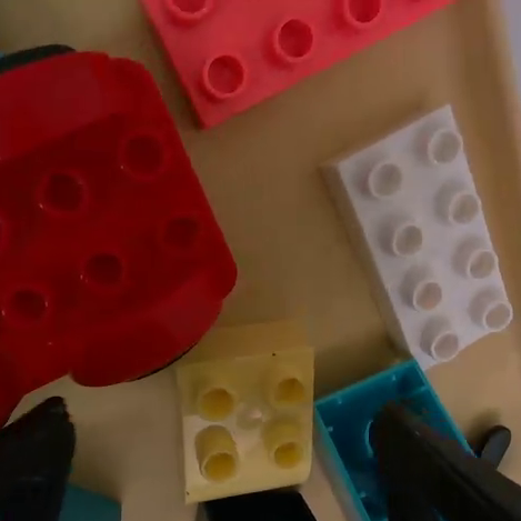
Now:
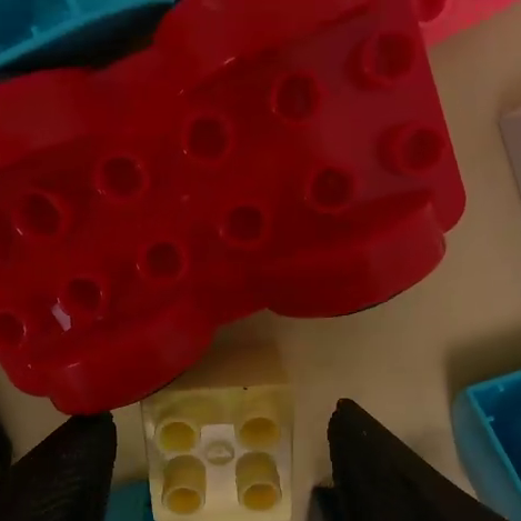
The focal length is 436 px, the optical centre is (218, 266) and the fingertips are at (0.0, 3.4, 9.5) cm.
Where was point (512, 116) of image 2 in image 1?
[325, 165]
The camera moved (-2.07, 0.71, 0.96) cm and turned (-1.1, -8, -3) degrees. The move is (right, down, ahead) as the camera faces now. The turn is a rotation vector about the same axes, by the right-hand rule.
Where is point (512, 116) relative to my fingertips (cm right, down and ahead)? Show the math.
In image 1: (325, 165)
Lens distortion: small
Without the rotation = (325, 165) rotated by (1.1, 8, 3) degrees = (399, 159)
Disparity in x = 399 - 512 = -113 px
Pixels from centre = 399 - 218 = 181 px
Depth = (focal length * move right - pixels from centre * move ahead) / disparity = (436 * (-2.07) - 181 * 0.96) / (-113) = (-902.52 - 173.76) / (-113) = -1076.28 / (-113) = 9.5 cm
Right of the camera ≈ 6.6 cm
Down from the camera ≈ -3.4 cm
Offset = (right, down, depth) - fingertips = (6.6, -3.4, 9.5) - (0.0, 3.4, 9.5) = (6.6, -6.8, 0.0) cm
Would the fingertips close on that exact spot? no
